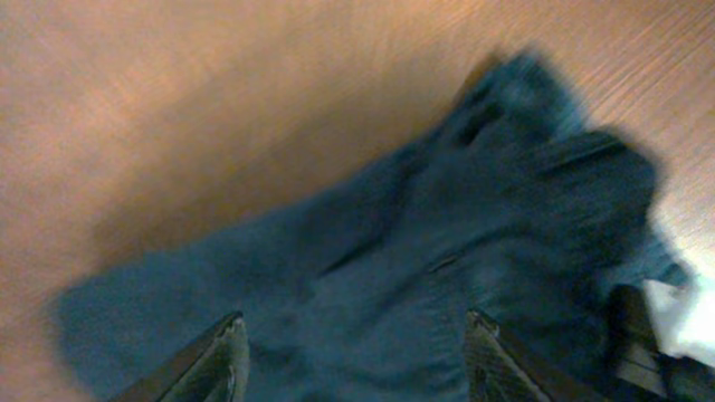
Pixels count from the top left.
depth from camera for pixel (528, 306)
Approximately 196 millimetres

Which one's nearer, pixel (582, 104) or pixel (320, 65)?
Pixel (320, 65)

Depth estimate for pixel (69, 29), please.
Approximately 151 millimetres

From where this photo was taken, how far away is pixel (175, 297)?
Approximately 154 millimetres

